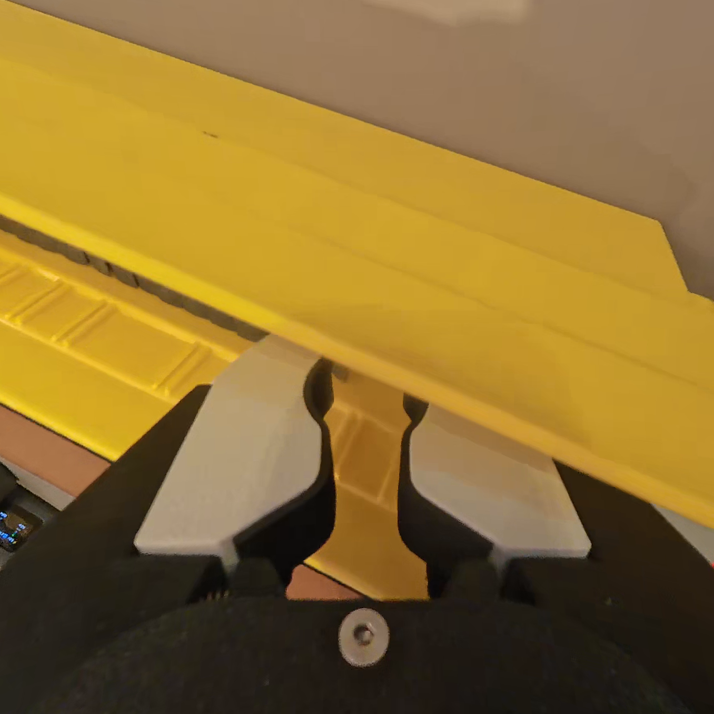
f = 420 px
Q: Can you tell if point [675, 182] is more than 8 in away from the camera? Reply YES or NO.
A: NO
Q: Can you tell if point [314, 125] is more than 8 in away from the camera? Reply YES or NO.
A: NO
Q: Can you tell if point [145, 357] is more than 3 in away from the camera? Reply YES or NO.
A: YES
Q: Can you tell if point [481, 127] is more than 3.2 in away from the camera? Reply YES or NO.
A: YES
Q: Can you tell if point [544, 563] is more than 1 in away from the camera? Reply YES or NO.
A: YES
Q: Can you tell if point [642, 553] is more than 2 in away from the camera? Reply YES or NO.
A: YES
